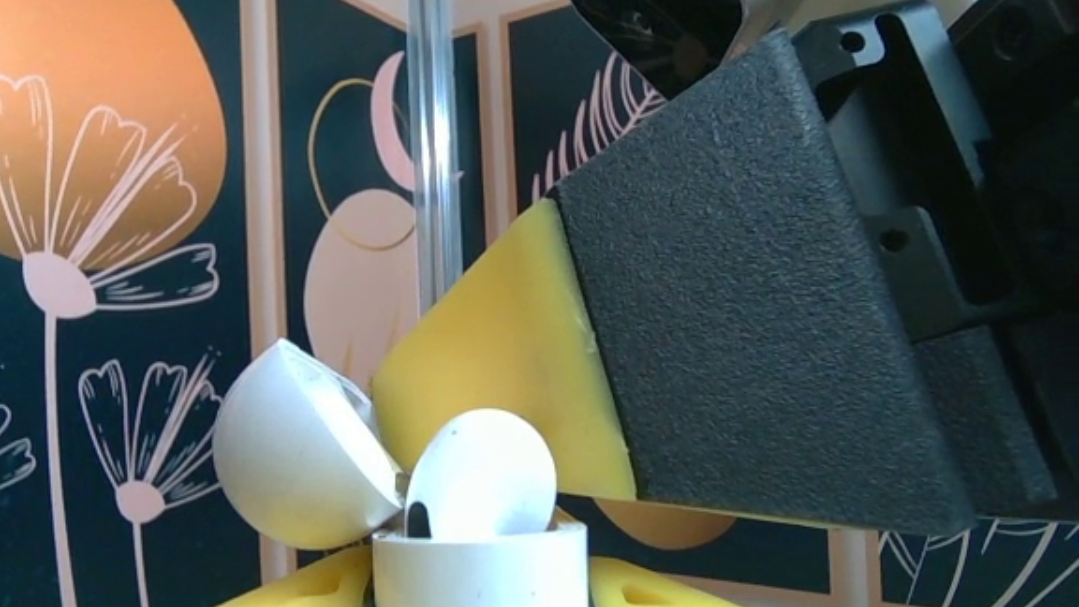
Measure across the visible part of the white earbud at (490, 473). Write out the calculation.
Actual size: about 1.6 cm
Opposite edges: (411, 473), (555, 473)
Size in the image = 555 - 411 = 144 px
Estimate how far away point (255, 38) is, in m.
0.681
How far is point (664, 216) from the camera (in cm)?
8.5
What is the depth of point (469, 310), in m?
0.096
